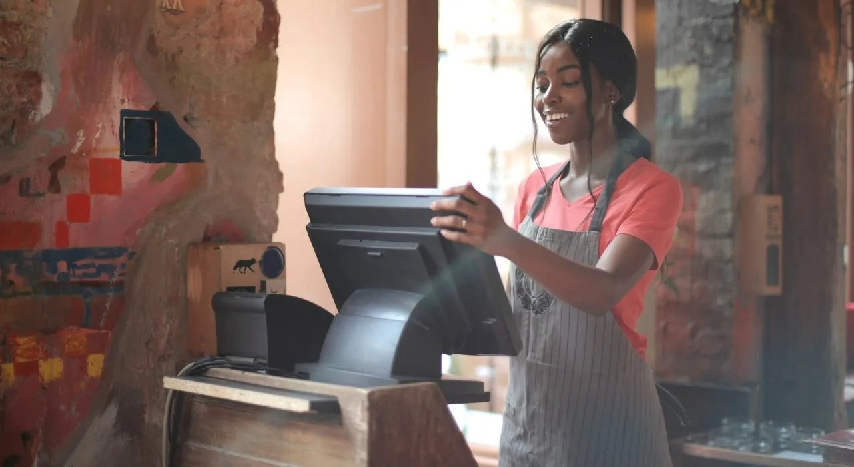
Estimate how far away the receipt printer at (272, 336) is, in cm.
163.1
